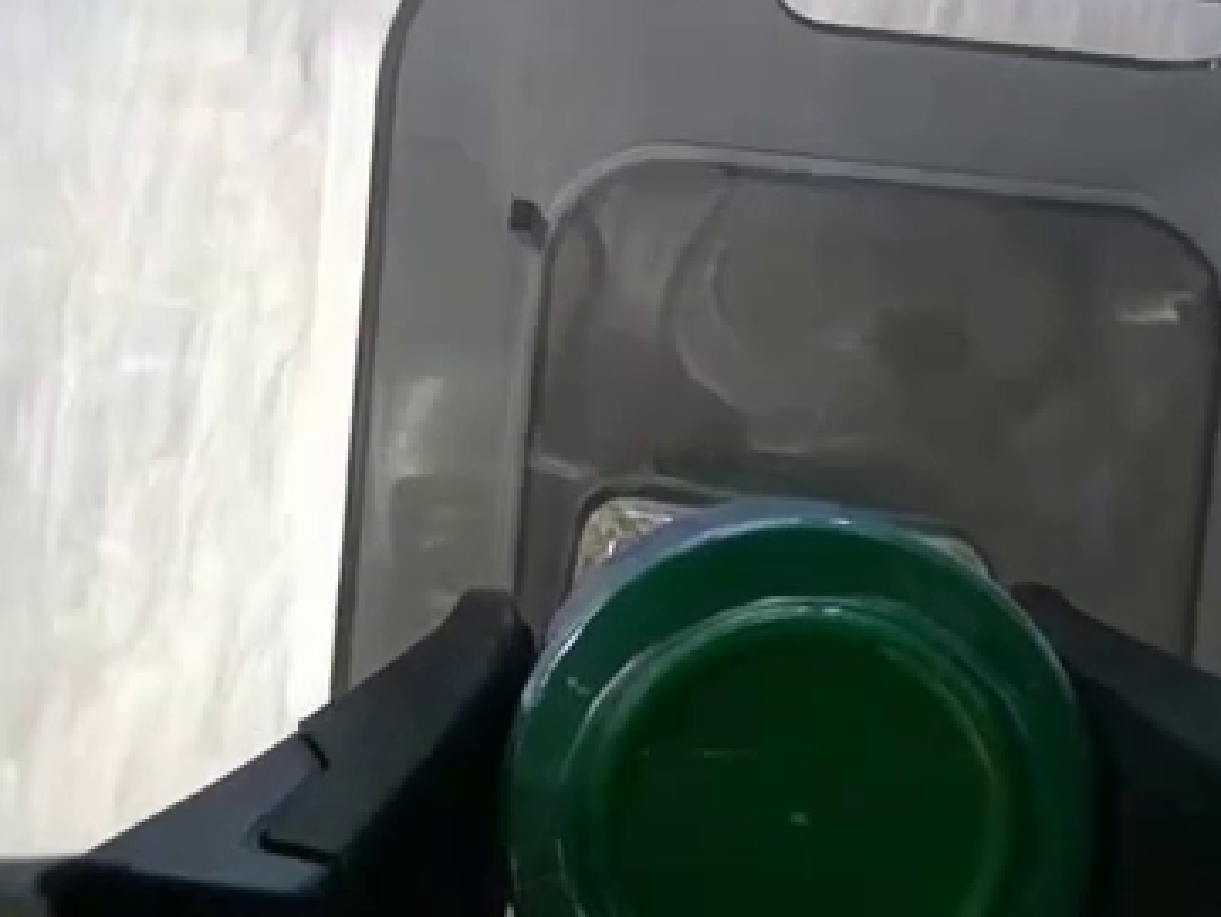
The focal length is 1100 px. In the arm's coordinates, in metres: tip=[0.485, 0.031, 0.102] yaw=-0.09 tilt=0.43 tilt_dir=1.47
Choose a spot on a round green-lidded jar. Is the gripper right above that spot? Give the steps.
Round green-lidded jar: at (793, 820)
Going straight down, the gripper lands at: (760, 647)
Error right in the picture ~ 0.000 m
Error up in the picture ~ -0.009 m
Picture right, in the arm's axes = (cos(yaw), sin(yaw)) = (cos(-0.09), sin(-0.09)) = (0.996, -0.090)
Picture up, in the arm's axes = (-sin(yaw), cos(yaw)) = (0.090, 0.996)
Move = error right * picture right + error up * picture up = 0.000 * (0.996, -0.090) + (-0.009) * (0.090, 0.996) = (-0.001, -0.009) m
New position = tip + move = (0.485, 0.031) + (-0.001, -0.009) = (0.484, 0.022) m
Length of the move = sqrt((-0.001)**2 + (-0.009)**2) = 0.009 m
Lined up (within 0.02 m)? 0.009 < 0.02, so yes
